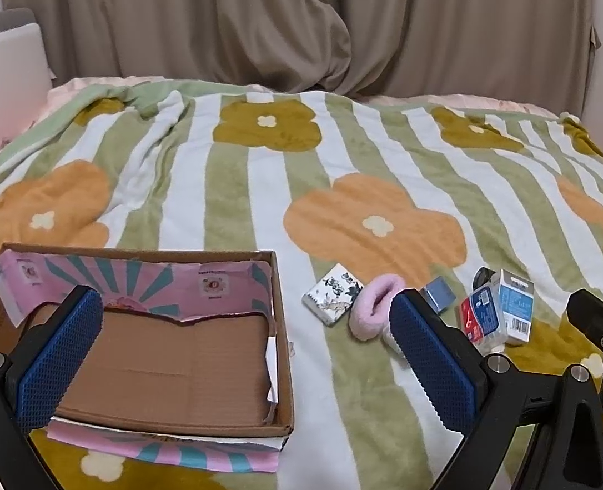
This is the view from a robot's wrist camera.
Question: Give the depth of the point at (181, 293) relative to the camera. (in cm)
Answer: Looks like 32.7 cm.

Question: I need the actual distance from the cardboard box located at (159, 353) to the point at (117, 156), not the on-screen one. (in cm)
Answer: Around 38.6 cm, point to point.

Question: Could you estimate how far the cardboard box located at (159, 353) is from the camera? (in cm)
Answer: Its depth is about 33.0 cm.

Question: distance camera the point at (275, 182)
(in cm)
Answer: It's roughly 57.6 cm from the lens.

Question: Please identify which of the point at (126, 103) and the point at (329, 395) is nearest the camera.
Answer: It looks like the point at (329, 395) is nearer.

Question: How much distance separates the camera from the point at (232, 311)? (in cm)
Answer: I'd say 36.4 cm.

